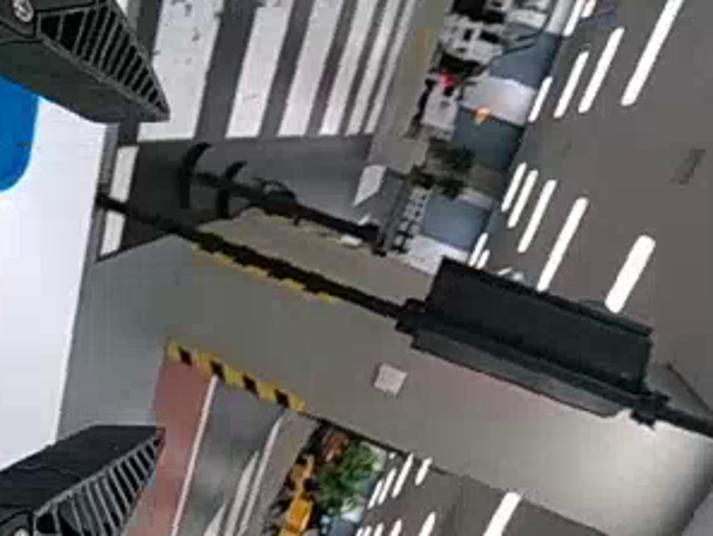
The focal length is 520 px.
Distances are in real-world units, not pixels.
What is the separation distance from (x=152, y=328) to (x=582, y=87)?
879.7 cm

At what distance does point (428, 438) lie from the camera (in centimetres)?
257.4

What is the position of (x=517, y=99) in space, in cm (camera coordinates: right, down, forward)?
(389.3, -407.2, 1258.8)

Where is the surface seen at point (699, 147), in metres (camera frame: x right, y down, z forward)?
(2.517, -0.881, 3.782)

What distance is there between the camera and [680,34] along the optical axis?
5.17 m

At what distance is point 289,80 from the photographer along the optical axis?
3048 millimetres

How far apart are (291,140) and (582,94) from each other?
23.310 ft

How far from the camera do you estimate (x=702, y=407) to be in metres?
2.54

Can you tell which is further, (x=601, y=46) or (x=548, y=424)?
(x=601, y=46)

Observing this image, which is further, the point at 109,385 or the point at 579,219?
the point at 579,219

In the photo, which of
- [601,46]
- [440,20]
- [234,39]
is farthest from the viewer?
[601,46]

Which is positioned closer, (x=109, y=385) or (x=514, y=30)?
(x=109, y=385)

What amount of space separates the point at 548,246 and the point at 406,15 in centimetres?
355.0

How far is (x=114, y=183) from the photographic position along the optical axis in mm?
1855

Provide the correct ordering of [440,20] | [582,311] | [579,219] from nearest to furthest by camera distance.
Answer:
[582,311]
[579,219]
[440,20]

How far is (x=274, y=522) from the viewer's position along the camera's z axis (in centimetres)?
928.1

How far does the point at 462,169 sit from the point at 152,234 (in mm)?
11815

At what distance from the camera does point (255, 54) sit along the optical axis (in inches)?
98.23

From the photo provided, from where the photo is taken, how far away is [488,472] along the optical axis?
2.55 meters

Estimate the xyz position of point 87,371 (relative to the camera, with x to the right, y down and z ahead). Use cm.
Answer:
(-110.1, 42.5, 211.6)

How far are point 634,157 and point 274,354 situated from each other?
13.909 feet

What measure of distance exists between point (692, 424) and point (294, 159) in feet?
9.58

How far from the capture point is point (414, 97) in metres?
6.99
